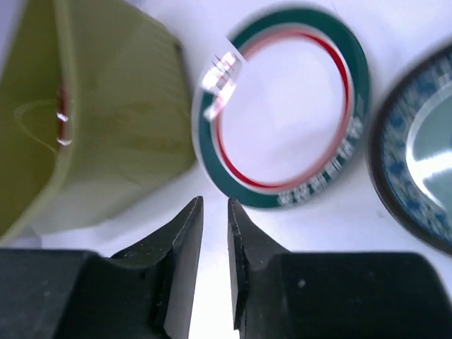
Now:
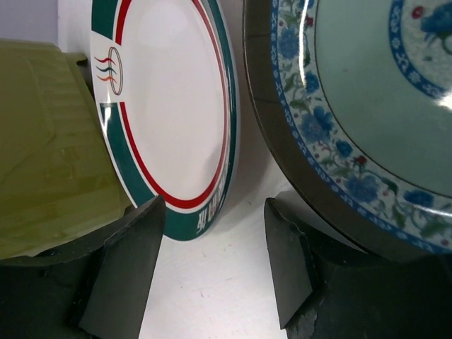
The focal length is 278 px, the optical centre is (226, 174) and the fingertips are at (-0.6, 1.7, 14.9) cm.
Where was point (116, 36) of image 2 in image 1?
[246, 53]
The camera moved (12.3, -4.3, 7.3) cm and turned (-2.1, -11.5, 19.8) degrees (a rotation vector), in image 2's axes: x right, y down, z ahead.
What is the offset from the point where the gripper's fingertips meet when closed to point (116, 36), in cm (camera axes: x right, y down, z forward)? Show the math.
Match in image 1: (246, 53)
Lens distortion: small
With the camera's turn undone = (246, 53) rotated by (2.1, 11.5, -19.8) degrees = (257, 29)
Parallax in x = 257 − 116 = 141 px
Pixels from centre = 257 − 226 = 31 px
Depth = (focal length × move right − pixels from centre × move ahead) / parallax = (278 × 12.3 − 31 × 7.3) / 141 = (3419.4 − 226.3) / 141 = 3193.1 / 141 = 22.6 cm
Right of the camera ≈ -9.1 cm
Down from the camera ≈ -11.3 cm
Offset = (right, down, depth) − fingertips = (-9.1, -11.3, 22.6) − (-0.6, 1.7, 14.9) = (-8.5, -13.0, 7.7) cm
Between the fingers? no
